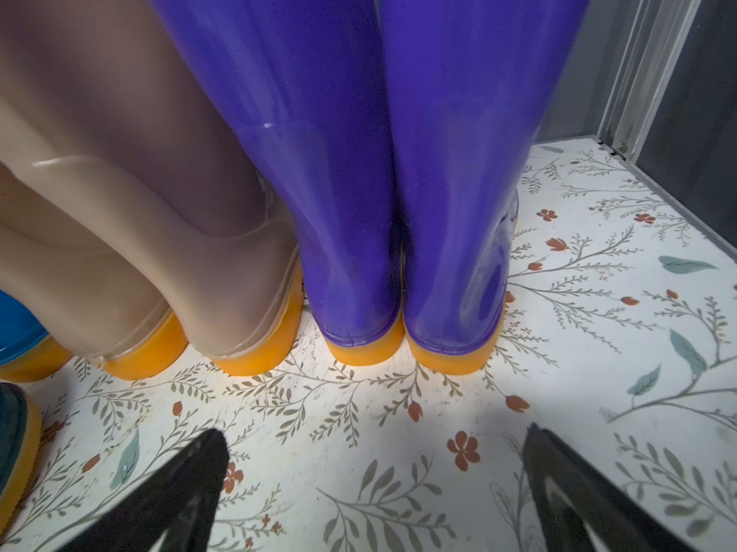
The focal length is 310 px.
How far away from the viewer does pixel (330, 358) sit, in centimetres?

roughly 21.4 centimetres

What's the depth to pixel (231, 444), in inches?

roughly 7.3 inches

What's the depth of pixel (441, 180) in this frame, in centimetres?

roughly 10.4 centimetres

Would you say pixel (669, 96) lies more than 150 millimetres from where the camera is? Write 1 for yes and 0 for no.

1

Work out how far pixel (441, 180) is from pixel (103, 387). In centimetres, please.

roughly 26.9 centimetres

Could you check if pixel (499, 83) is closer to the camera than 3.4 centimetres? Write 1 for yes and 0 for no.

0

